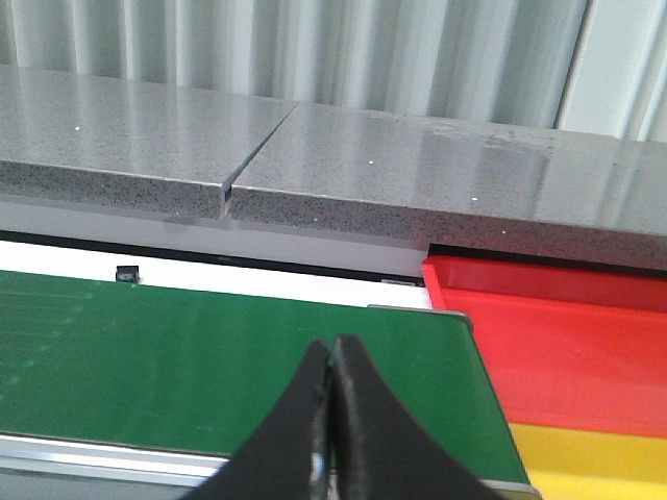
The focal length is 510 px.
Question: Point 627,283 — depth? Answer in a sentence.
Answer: Looking through the camera, point 627,283 is about 54.8 centimeters away.

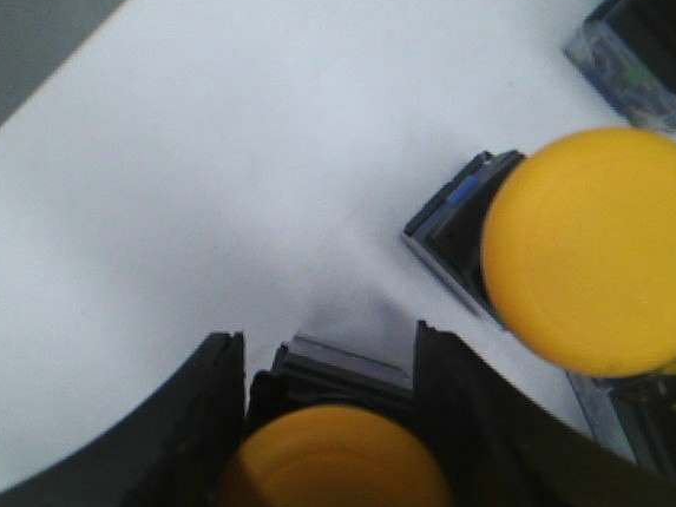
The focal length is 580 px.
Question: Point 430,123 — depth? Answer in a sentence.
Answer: Looking through the camera, point 430,123 is about 16.1 centimeters away.

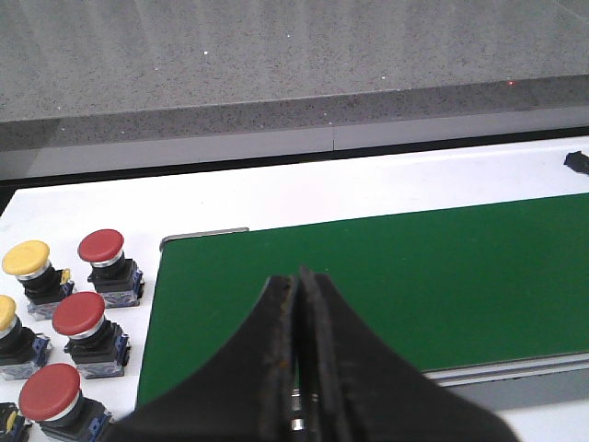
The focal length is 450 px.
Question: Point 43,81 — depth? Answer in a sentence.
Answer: Looking through the camera, point 43,81 is about 59.1 centimeters away.

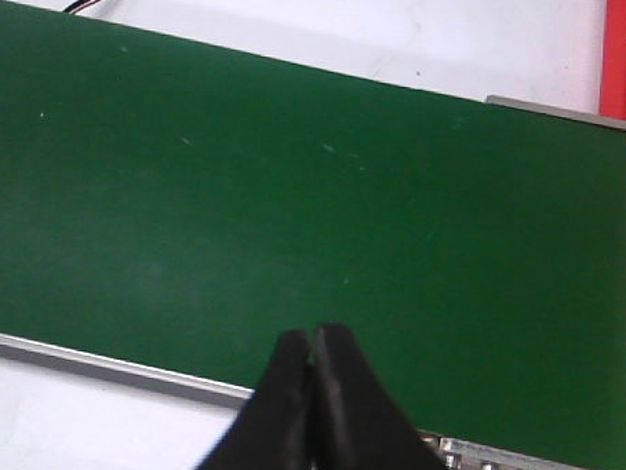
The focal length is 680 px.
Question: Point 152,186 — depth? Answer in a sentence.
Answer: Looking through the camera, point 152,186 is about 28.7 centimeters away.

